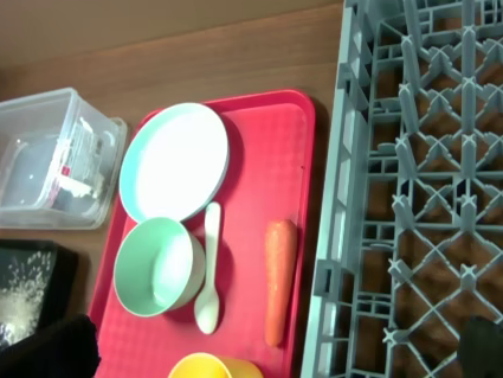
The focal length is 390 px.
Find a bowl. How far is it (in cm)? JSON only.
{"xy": [160, 252], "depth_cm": 50.1}
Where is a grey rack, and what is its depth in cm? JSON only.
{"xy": [495, 143], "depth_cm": 35.3}
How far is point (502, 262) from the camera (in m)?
0.334
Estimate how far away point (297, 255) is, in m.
0.411
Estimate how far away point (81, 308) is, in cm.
54.0
